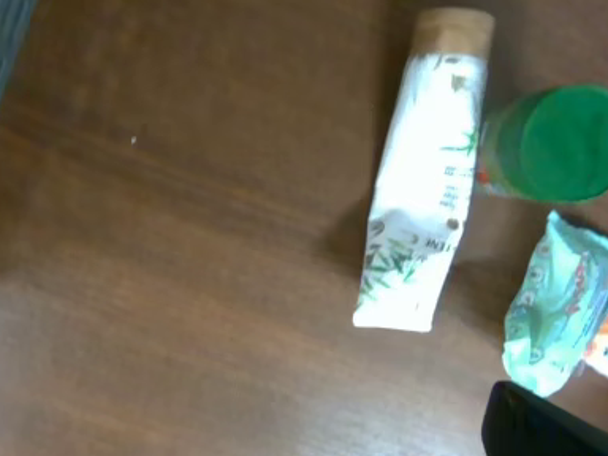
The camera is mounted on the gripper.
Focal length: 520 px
### For alignment with the blue-green packet @ (578, 260), is a rightward move of the end effector required? (yes/no)
yes

### What's the forward offset of the blue-green packet @ (578, 260) from the fingertips along the tool axis, in centimeters? Reply in plain English.
The forward offset of the blue-green packet @ (578, 260) from the gripper's fingertips along the approach axis is 22.6 cm.

